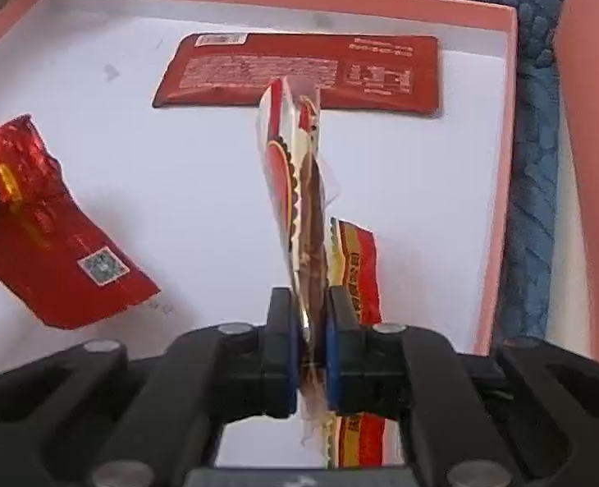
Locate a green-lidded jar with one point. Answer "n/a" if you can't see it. n/a
Range to point (139, 25)? 35.7cm.
Do you have the flat red sachet in sight? Yes.
